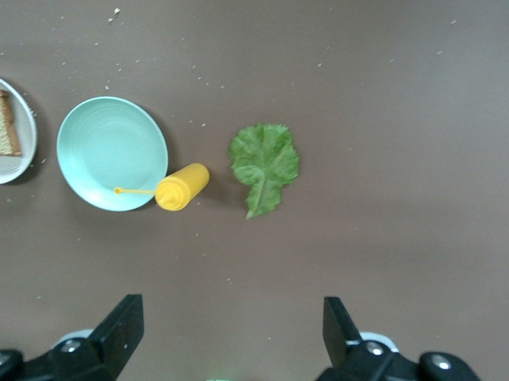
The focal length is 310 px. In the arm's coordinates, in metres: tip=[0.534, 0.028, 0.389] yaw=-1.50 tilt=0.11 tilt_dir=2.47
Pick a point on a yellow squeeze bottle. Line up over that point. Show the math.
Yellow squeeze bottle: pixel (179, 186)
Where the gripper would land: (264, 183)
Gap right in the picture ≈ -0.107 m
Gap up in the picture ≈ 0.018 m
Picture right, in the arm's axes = (cos(yaw), sin(yaw)) = (cos(-1.50), sin(-1.50)) = (0.071, -0.997)
Picture up, in the arm's axes = (-sin(yaw), cos(yaw)) = (0.997, 0.071)
Move = gap right * picture right + gap up * picture up = -0.107 * (0.071, -0.997) + 0.018 * (0.997, 0.071) = (0.010, 0.108) m
Target = tip + move = (0.534, 0.028) + (0.010, 0.108) = (0.544, 0.136) m
Distance to move = sqrt(0.010^2 + 0.108^2) = 0.108 m
Lined up already (within 0.02 m)? 0.108 >= 0.02, so no
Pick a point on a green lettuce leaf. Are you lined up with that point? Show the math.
Green lettuce leaf: pixel (264, 156)
Where the gripper would land: (264, 183)
Gap right in the picture ≈ -0.001 m
Gap up in the picture ≈ 0.046 m
Picture right, in the arm's axes = (cos(yaw), sin(yaw)) = (cos(-1.50), sin(-1.50)) = (0.071, -0.997)
Picture up, in the arm's axes = (-sin(yaw), cos(yaw)) = (0.997, 0.071)
Move = gap right * picture right + gap up * picture up = -0.001 * (0.071, -0.997) + 0.046 * (0.997, 0.071) = (0.046, 0.004) m
Target = tip + move = (0.534, 0.028) + (0.046, 0.004) = (0.580, 0.032) m
Distance to move = sqrt(0.046^2 + 0.004^2) = 0.046 m
Lined up (within 0.02 m)? 0.046 >= 0.02, so no
